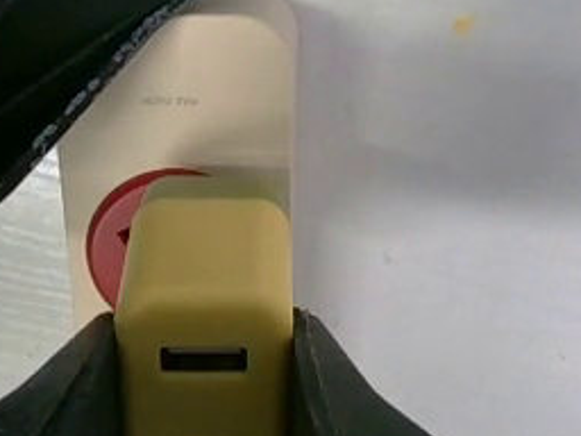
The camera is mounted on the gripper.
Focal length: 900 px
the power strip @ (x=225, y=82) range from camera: 16.2 centimeters
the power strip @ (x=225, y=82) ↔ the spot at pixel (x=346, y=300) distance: 7.4 centimeters
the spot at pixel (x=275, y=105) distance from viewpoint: 16.4 centimeters
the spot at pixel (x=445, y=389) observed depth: 22.5 centimeters
